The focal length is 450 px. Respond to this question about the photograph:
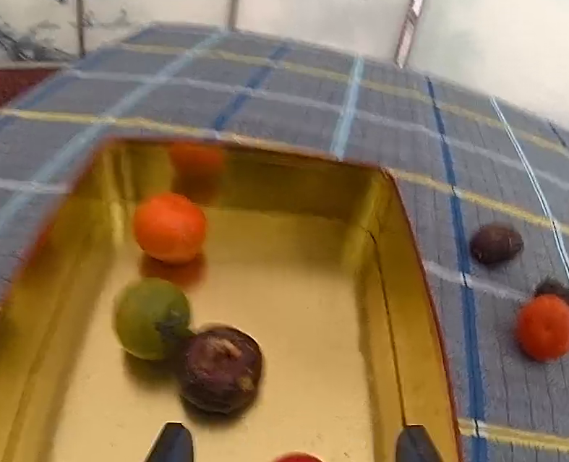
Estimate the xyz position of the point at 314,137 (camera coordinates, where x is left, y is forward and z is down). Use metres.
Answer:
(-0.026, 0.390, -0.084)

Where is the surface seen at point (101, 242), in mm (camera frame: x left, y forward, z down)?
(109, 252, 4)

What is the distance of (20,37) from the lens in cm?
124.5

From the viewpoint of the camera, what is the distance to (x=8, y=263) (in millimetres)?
231

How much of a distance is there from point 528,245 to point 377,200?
0.151 metres

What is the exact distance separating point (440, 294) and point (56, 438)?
0.744ft

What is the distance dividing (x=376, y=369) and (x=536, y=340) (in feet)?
0.330

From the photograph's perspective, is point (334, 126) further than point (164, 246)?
Yes

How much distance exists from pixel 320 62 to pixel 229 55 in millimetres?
119

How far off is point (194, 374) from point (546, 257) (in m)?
0.290

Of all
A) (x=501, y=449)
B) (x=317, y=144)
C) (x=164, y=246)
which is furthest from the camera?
(x=317, y=144)

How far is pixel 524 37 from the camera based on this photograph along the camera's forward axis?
807 millimetres

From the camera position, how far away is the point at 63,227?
206mm

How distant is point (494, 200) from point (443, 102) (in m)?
0.227

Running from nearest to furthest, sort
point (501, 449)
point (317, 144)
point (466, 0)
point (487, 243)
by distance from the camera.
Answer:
point (501, 449)
point (487, 243)
point (317, 144)
point (466, 0)

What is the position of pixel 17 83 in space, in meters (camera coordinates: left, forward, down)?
(0.962, 1.364, -0.588)

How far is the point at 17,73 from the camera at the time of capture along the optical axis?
1.336 m

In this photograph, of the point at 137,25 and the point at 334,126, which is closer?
the point at 334,126

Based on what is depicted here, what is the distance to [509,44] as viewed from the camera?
0.828 meters

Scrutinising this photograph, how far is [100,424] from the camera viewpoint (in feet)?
0.551

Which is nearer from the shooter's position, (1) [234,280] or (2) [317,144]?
(1) [234,280]

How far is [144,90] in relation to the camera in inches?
16.97

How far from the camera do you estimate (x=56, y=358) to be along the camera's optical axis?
188mm
